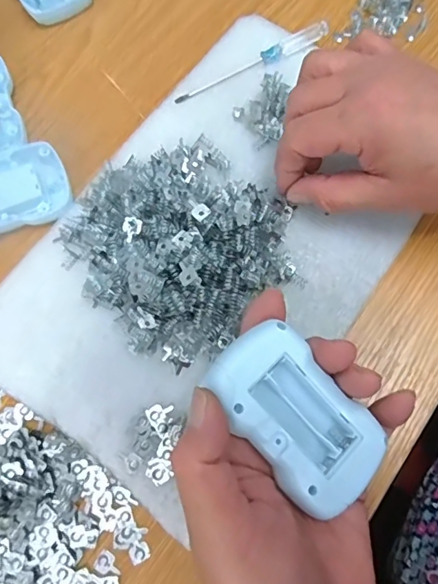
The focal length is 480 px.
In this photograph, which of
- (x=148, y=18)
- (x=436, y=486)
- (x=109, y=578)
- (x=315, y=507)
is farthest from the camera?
(x=148, y=18)

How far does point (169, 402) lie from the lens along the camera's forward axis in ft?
0.886

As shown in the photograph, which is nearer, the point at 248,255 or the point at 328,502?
the point at 328,502

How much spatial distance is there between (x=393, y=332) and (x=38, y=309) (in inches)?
8.25

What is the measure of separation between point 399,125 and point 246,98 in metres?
0.131

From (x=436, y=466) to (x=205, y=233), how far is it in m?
0.237

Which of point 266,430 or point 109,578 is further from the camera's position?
point 109,578

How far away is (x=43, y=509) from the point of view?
0.849 feet

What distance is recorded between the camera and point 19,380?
278 millimetres

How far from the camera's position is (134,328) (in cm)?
27.6

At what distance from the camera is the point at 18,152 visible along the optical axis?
12.47 inches

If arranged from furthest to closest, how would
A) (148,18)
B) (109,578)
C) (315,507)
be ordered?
(148,18)
(109,578)
(315,507)

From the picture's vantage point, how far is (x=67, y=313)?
28.7 cm

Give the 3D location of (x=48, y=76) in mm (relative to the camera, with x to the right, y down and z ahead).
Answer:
(-127, -161, 358)

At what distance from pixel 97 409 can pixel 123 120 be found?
0.197 metres

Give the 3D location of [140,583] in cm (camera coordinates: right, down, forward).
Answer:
(-3.9, 14.6, 25.4)

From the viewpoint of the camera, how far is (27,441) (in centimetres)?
27.0

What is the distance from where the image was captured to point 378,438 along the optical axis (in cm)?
22.2

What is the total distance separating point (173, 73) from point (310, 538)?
31.0 centimetres

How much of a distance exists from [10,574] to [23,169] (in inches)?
9.04

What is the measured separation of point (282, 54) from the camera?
33.4cm

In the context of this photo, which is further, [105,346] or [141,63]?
[141,63]

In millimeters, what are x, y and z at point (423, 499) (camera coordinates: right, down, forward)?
(140, 142, 335)
